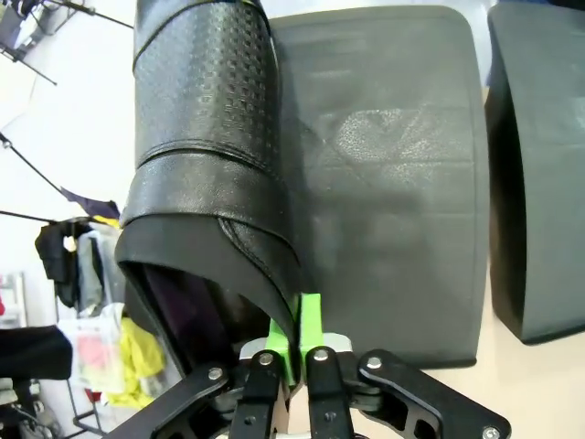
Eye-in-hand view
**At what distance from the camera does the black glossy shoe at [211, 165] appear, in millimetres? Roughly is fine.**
119

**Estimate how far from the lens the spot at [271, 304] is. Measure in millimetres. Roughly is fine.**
115

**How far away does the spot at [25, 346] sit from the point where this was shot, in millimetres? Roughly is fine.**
952

